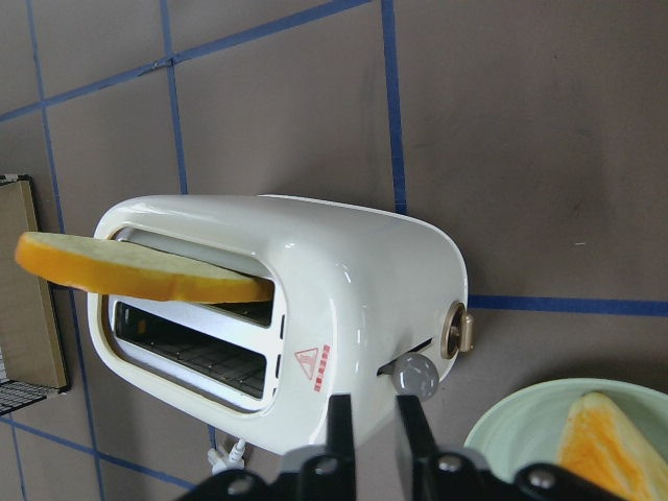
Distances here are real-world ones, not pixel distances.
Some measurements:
Between pixel (333, 50) and pixel (492, 461), the distance is 34.5 cm.
The estimated depth of pixel (187, 181) from the camera is 50.4 cm.
The estimated depth of pixel (528, 91) from the camera is 32.4 cm.
